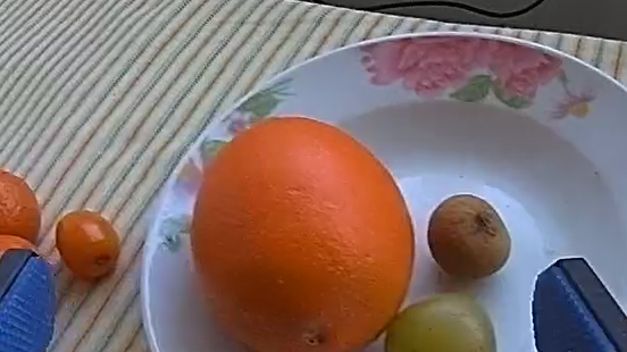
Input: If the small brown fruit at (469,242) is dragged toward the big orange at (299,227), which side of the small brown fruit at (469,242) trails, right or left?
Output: Right
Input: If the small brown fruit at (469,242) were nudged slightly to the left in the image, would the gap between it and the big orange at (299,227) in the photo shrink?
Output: Yes
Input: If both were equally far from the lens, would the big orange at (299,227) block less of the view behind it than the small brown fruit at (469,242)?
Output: No
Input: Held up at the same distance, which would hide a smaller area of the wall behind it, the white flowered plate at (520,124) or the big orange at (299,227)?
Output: The big orange
